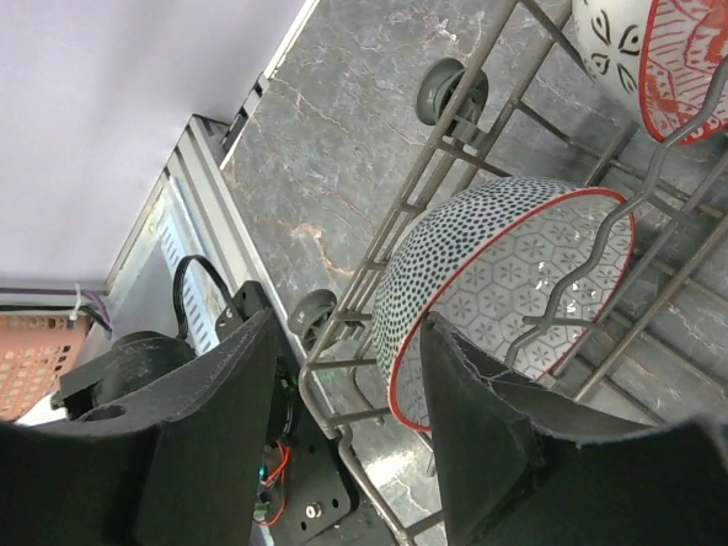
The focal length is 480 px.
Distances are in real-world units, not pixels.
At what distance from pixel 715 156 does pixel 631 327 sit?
0.263ft

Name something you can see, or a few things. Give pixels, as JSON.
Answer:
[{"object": "dotted bowl", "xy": [501, 285]}]

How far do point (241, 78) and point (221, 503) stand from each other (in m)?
0.49

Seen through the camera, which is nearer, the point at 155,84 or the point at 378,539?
the point at 378,539

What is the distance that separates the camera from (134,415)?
0.233ft

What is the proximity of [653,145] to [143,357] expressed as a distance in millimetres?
284

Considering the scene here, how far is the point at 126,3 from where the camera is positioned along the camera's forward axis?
1.294 ft

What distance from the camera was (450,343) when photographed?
0.373 ft

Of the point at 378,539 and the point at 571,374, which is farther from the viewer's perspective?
the point at 378,539

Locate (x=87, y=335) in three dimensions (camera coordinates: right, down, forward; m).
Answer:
(-0.387, 0.087, 0.658)

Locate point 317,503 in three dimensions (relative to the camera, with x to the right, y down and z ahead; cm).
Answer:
(-3.2, 16.1, 33.4)

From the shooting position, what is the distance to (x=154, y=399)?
80 mm

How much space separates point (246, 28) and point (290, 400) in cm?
35.3

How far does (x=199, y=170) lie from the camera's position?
1.606 feet

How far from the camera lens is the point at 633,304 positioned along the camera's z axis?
0.22m

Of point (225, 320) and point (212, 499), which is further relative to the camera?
point (225, 320)

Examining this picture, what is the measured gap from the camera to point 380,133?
32.9 centimetres

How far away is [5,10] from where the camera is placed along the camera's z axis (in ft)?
1.18
